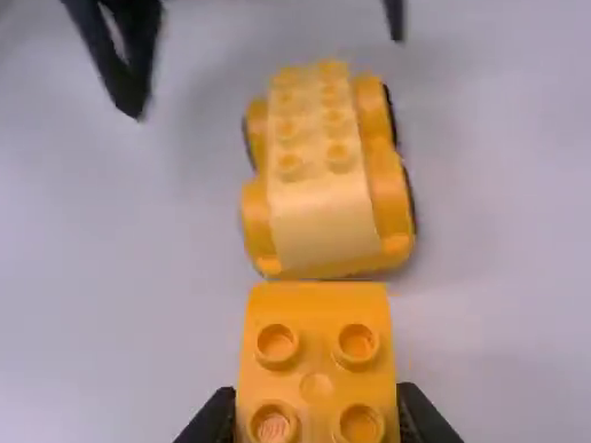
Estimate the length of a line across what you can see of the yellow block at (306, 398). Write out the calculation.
Actual size: about 3.1 cm
Endpoints: (236, 398), (395, 398)
Size in pixels = 395 - 236 = 159 px
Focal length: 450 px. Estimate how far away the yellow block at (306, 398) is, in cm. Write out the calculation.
Depth = focal length * actual size / size in pixels = 450 * 3.1 / 159 = 8.8 cm
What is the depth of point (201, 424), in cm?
7.5
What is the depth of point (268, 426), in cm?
8.5
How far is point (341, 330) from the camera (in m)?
0.092
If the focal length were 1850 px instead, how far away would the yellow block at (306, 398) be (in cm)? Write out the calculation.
Depth = focal length * actual size / size in pixels = 1850 * 3.1 / 159 = 36.1 cm
